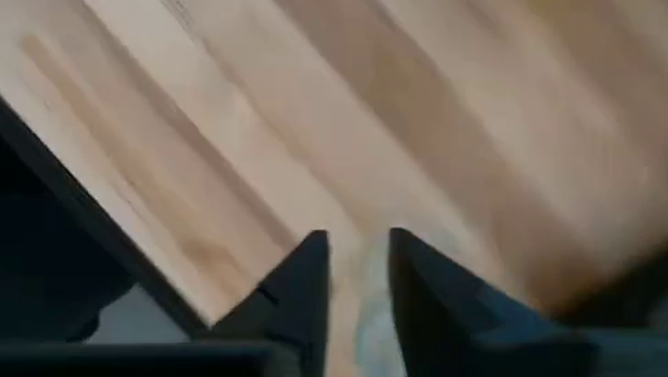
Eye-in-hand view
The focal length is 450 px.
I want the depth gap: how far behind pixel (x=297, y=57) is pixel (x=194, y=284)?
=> Around 2.0 inches, I think.
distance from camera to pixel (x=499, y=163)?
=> It's about 10.2 inches away.
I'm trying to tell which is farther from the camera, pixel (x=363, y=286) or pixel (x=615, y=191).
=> Pixel (x=363, y=286).
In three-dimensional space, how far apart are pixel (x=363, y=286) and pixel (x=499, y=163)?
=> About 4.5 inches.
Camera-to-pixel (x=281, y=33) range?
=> It's roughly 10.2 inches from the lens.
